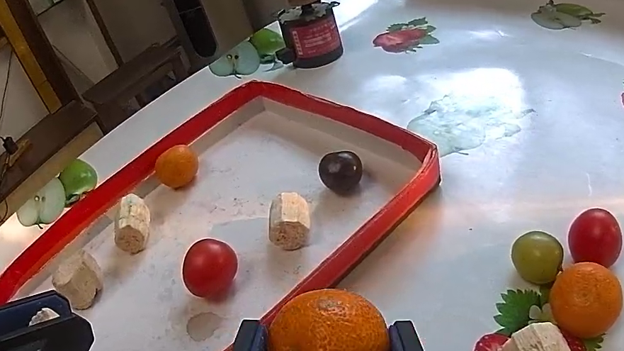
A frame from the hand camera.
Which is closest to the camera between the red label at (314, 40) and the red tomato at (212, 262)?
the red tomato
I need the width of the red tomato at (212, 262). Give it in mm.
31 mm
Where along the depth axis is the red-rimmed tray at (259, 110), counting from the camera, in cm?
38.6 cm
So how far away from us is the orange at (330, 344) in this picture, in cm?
10.6 cm
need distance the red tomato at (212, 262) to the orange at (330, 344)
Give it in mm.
149 mm
